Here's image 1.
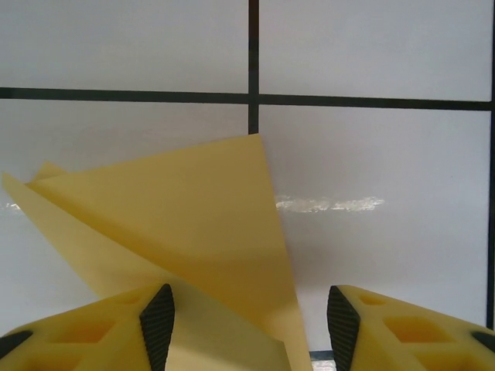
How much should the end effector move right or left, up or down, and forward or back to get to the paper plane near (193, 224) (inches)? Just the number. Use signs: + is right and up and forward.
(-1, 0, 1)
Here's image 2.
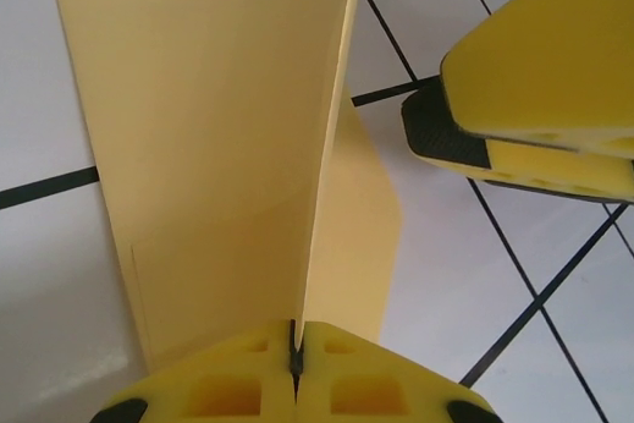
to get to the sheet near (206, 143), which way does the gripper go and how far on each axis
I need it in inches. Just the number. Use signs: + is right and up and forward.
(-1, 1, 2)
